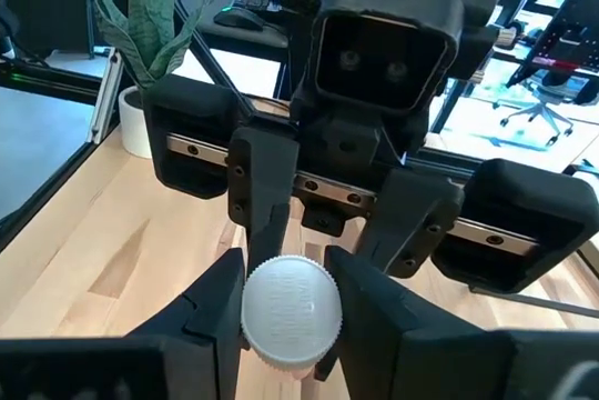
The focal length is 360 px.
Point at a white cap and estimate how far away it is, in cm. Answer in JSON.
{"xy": [291, 317], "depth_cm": 8.5}
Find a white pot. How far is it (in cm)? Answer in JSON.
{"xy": [132, 123], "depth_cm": 50.8}
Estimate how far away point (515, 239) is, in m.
0.147
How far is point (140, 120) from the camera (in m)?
0.501
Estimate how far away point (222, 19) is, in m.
0.923
